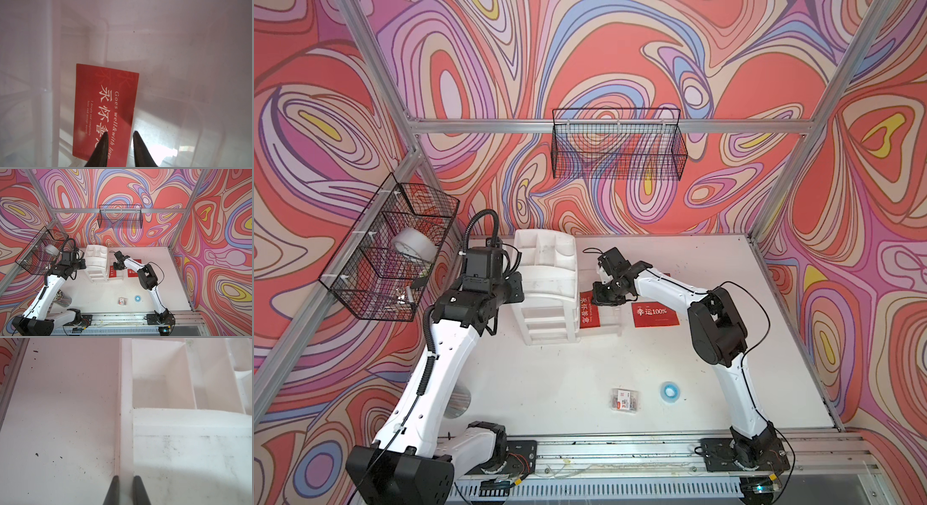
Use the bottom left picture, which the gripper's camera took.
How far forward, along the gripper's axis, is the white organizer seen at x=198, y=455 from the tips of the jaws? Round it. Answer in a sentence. The gripper's remaining advance to be level with the white organizer seen at x=198, y=455 is 2 inches.
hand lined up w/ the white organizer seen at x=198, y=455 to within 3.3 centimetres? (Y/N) N
